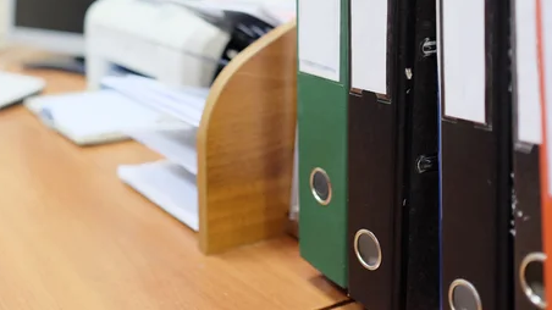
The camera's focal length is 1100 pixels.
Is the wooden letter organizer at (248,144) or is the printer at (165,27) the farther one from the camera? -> the printer
